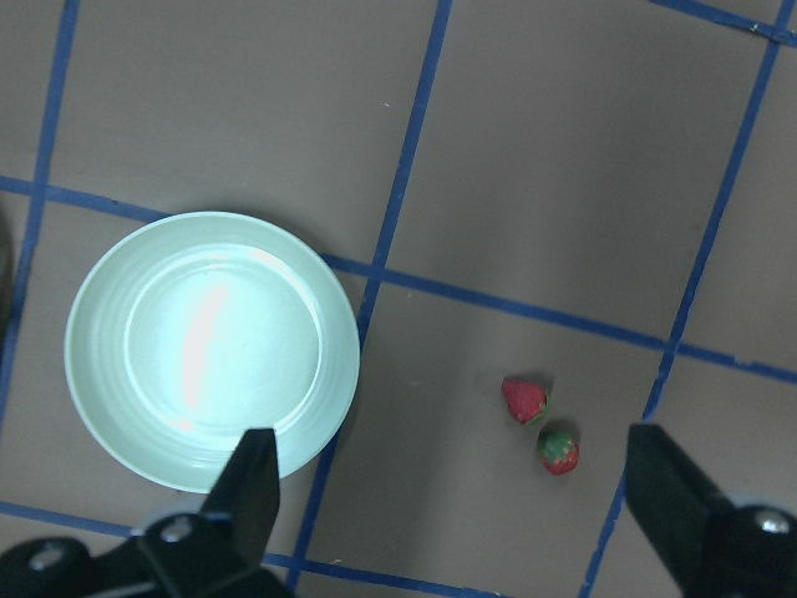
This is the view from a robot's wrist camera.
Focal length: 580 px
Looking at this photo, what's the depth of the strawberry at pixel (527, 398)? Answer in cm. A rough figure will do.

Maybe 43 centimeters.

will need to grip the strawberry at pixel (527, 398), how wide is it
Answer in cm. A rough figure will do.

3 centimeters wide.

